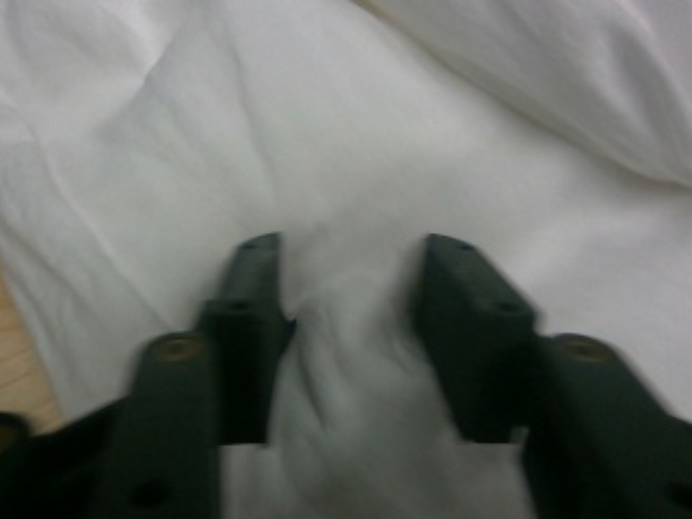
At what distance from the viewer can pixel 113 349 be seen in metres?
0.091

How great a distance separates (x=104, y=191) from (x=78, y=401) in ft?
0.161

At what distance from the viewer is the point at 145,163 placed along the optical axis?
11.2cm

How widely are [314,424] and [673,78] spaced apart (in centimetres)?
12.1

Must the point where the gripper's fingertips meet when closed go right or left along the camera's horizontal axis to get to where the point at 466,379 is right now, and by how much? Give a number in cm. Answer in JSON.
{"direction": "right", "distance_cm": 1.9}

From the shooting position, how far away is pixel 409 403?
9.5 cm

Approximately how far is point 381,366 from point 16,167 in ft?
0.331

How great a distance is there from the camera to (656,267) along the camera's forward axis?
11.6 centimetres

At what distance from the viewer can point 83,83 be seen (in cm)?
12.5

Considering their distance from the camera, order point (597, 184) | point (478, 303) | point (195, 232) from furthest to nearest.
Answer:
point (597, 184), point (195, 232), point (478, 303)

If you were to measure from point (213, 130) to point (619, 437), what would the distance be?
10.4 cm

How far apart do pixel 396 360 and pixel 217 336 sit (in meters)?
0.041

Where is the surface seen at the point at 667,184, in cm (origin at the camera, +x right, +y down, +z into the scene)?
(8.4, -2.0, 12.9)

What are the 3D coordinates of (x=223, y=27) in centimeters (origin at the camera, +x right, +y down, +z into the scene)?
(-3.6, -6.7, 13.3)

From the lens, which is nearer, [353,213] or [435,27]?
[353,213]

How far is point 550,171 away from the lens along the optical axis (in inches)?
4.96

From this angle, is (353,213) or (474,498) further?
(353,213)

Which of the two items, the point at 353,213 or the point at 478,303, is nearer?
the point at 478,303

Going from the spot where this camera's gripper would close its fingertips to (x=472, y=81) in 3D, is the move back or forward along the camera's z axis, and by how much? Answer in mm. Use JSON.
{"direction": "forward", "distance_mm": 23}

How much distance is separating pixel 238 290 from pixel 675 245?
0.106 meters

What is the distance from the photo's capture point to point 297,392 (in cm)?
9.3

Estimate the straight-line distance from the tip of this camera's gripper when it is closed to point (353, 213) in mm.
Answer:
19

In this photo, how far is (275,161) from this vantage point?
117 millimetres

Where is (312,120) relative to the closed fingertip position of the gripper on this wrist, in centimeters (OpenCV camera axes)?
(-1.0, -4.4, 0.9)

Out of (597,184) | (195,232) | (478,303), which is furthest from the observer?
(597,184)

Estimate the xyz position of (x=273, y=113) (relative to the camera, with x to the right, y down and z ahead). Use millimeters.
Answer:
(-19, -38, 123)

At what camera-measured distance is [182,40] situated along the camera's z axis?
0.427ft
